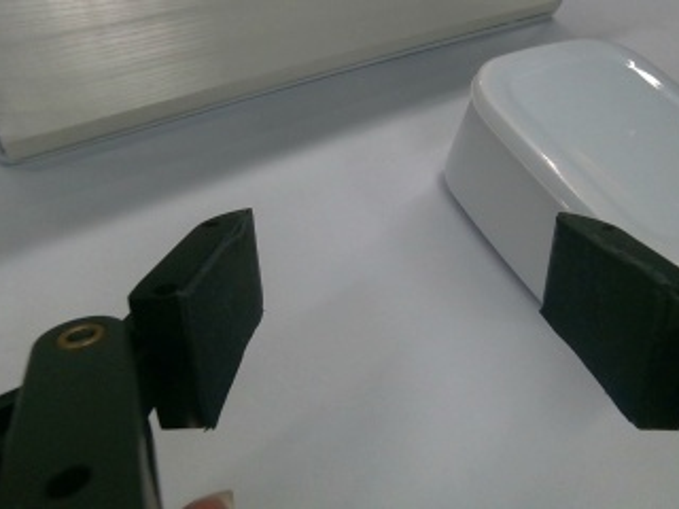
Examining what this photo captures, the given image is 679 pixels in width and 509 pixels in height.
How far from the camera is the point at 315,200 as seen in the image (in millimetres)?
225

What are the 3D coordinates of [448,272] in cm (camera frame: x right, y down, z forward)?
(5.2, 0.8, 21.4)

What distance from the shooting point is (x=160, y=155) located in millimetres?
226

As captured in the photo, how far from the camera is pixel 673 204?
16.8cm

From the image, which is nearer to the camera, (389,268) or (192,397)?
(192,397)

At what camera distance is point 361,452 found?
0.537ft

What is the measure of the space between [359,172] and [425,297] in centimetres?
7.7

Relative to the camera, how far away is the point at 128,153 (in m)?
0.22

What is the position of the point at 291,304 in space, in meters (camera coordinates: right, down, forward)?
(-0.019, 0.021, 0.192)

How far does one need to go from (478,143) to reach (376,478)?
142 mm

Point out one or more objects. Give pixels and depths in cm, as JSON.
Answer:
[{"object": "box", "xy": [624, 149], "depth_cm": 18.3}]

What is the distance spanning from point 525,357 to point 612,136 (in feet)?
0.33

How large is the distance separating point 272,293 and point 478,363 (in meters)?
0.09

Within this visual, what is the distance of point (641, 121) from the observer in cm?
19.7

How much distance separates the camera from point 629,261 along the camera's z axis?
0.08 metres

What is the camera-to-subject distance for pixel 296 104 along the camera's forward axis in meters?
0.26

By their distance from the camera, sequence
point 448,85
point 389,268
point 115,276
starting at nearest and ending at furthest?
point 115,276 → point 389,268 → point 448,85

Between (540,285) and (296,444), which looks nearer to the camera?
(296,444)
